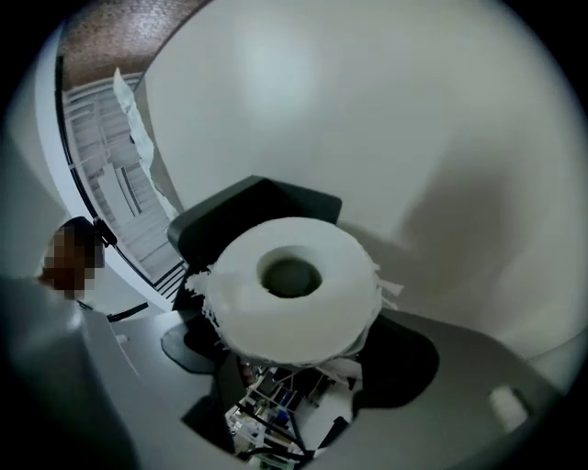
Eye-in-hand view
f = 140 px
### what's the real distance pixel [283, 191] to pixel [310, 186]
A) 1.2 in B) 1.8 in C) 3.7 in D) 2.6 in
A

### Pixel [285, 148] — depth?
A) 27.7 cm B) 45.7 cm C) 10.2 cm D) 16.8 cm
C

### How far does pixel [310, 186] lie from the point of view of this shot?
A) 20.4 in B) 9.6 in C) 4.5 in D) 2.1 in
C

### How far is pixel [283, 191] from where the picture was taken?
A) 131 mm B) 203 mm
A

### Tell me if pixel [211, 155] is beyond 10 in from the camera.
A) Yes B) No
B

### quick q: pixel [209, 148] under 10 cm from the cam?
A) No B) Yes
A

